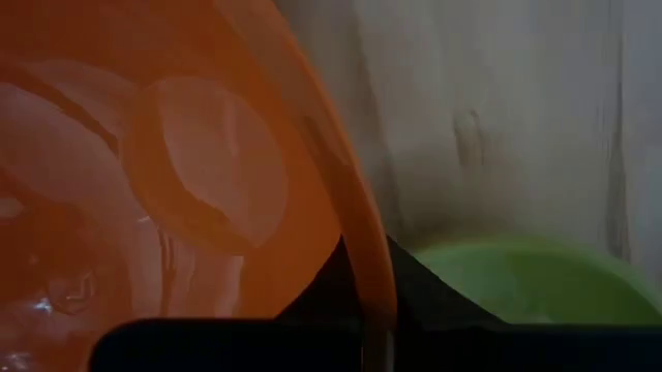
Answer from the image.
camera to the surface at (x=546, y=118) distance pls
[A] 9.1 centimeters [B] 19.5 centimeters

B

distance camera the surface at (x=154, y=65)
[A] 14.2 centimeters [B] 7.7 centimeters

A

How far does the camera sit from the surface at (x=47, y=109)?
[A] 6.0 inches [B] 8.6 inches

A

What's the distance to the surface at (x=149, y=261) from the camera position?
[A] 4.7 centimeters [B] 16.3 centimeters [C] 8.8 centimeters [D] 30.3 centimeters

B

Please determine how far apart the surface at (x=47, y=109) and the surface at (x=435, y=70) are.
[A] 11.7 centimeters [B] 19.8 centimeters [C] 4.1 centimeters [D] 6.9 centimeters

B

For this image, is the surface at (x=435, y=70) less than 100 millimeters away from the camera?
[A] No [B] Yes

A

